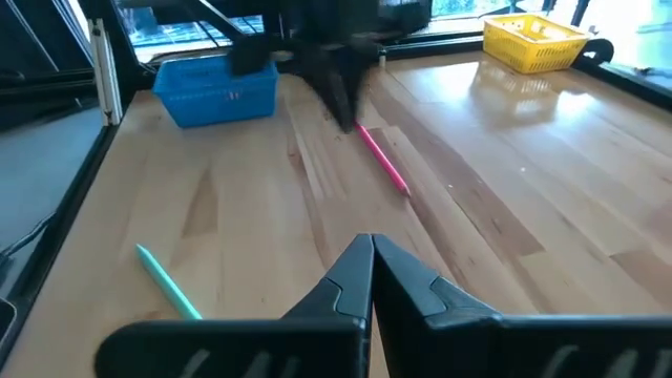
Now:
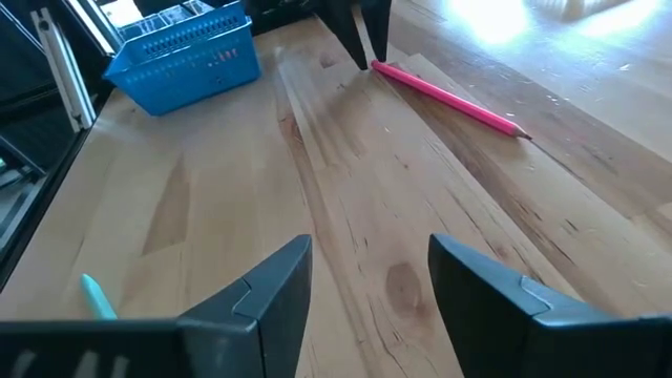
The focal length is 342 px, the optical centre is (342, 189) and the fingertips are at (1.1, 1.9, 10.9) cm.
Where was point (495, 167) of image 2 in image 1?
[435, 219]
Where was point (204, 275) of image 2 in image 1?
[235, 260]
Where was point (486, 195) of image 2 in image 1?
[427, 236]
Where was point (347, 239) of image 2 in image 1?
[336, 249]
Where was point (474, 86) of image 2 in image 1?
[431, 161]
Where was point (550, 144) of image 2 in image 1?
[470, 210]
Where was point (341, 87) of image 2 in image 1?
[338, 139]
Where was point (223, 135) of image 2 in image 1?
[242, 157]
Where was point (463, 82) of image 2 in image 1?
[425, 156]
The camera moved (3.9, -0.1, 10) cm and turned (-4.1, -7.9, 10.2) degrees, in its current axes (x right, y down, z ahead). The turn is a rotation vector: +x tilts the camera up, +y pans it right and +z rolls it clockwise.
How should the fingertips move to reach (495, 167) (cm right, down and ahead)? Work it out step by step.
Same point in image 1: (435, 219)
Lens distortion: small
With the camera's turn undone = (435, 219) rotated by (4.1, 7.9, -10.2) degrees = (489, 173)
Parallax in x = 489 - 495 = -6 px, too small to triangulate
Estimated depth ≈ 20.0 cm
Right of the camera = (x - centre x) × depth / focal length = (495 - 342) × 20.0 / 342 = 8.9 cm
Down from the camera = (y - centre y) × depth / focal length = (167 - 189) × 20.0 / 342 = -1.3 cm
Offset = (right, down, depth) - fingertips = (8.9, -1.3, 20.0) - (1.1, 1.9, 10.9) = (7.8, -3.2, 9.1) cm
Would the fingertips close on that exact spot? no
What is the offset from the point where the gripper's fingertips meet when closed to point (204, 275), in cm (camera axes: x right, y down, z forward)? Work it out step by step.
Same point in image 1: (235, 260)
Lens distortion: small
With the camera's turn undone = (235, 260) rotated by (4.1, 7.9, -10.2) degrees = (297, 246)
Parallax in x = 297 - 204 = 93 px
Pixels from centre = 297 - 342 = -45 px
Depth = (focal length × move right - pixels from centre × move ahead) / parallax = (342 × 3.9 - (-45) × 10) / 93 = (1333.8 - (-450)) / 93 = 1783.8 / 93 = 19.2 cm
Right of the camera = (x - centre x) × depth / focal length = (204 - 342) × 19.2 / 342 = -7.7 cm
Down from the camera = (y - centre y) × depth / focal length = (275 - 189) × 19.2 / 342 = 4.8 cm
Offset = (right, down, depth) - fingertips = (-7.7, 4.8, 19.2) - (1.1, 1.9, 10.9) = (-8.8, 2.9, 8.3) cm
Would the fingertips close on that exact spot? no
